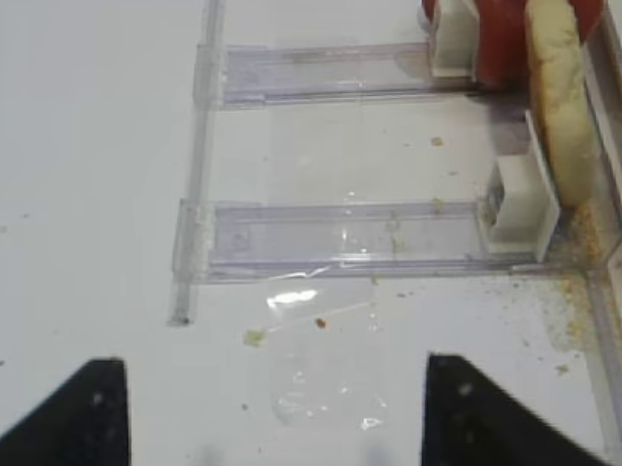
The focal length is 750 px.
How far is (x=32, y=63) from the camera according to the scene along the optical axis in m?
0.377

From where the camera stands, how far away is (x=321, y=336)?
0.942 feet

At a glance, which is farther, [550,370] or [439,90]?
[439,90]

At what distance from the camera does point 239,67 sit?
372 millimetres

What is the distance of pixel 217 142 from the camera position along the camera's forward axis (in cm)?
34.4

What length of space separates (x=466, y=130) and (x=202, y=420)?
6.91 inches

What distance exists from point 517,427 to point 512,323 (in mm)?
201

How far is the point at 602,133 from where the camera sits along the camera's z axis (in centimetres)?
34.0

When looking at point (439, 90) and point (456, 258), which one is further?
point (439, 90)

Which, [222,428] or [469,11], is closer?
[222,428]

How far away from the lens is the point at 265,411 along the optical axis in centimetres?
27.0

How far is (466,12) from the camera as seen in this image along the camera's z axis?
0.334 metres

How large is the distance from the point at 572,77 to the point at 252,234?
0.449ft

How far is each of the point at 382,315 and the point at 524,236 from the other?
0.066 m

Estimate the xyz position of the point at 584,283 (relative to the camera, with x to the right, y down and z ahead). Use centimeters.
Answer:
(10.6, 2.0, 29.8)

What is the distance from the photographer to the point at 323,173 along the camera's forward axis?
332 millimetres

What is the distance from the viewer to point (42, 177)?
334 millimetres

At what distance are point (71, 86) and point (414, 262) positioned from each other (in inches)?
7.55

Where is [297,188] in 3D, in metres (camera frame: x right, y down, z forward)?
(-0.006, -0.019, 0.328)

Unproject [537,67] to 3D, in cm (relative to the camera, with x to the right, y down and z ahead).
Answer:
(8.5, -6.2, 28.8)

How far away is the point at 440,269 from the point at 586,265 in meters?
0.056
